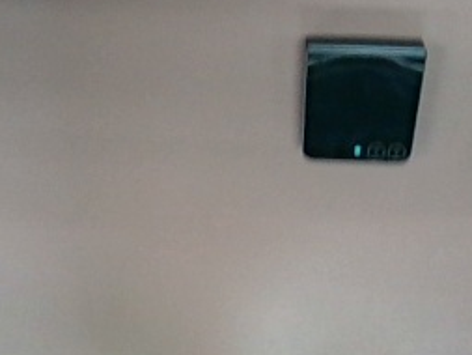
[request] Looking at the picture, what's the actual width of the phone at (x=364, y=99) (centimetres)? A rough figure will do.
[reply] 7
[request] Depth reading at the phone at (x=364, y=99) (centimetres)? A rough figure will do.
[reply] 45
